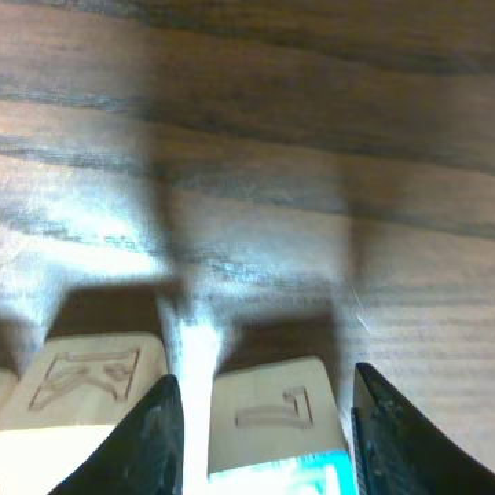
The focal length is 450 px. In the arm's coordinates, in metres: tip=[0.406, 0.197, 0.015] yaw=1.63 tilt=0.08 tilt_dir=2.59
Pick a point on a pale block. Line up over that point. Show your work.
Pale block: at (274, 403)
Where the gripper would land: (254, 405)
Gap right in the image ~ 0.005 m
Gap up in the image ~ -0.003 m
Image right, in the arm's axes = (cos(yaw), sin(yaw)) = (cos(1.63), sin(1.63)) = (-0.059, 0.998)
Image up, in the arm's axes = (-sin(yaw), cos(yaw)) = (-0.998, -0.059)
Move = gap right * image right + gap up * image up = 0.005 * (-0.059, 0.998) + (-0.003) * (-0.998, -0.059) = (0.003, 0.005) m
New position = tip + move = (0.406, 0.197) + (0.003, 0.005) = (0.409, 0.202) m
Length of the move = sqrt(0.003**2 + 0.005**2) = 0.006 m
Lined up before the move (within 0.02 m)? 0.006 < 0.02, so yes
